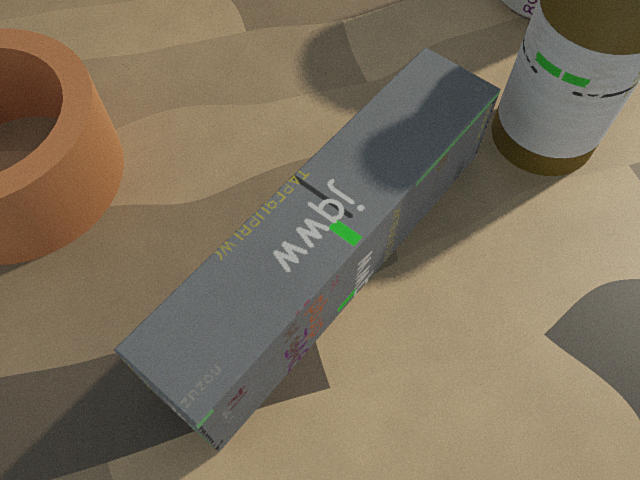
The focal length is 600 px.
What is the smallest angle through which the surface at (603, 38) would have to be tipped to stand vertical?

0°

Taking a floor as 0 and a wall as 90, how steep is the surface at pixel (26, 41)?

0°

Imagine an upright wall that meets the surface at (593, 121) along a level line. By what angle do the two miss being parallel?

0°

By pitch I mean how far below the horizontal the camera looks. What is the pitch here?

61°

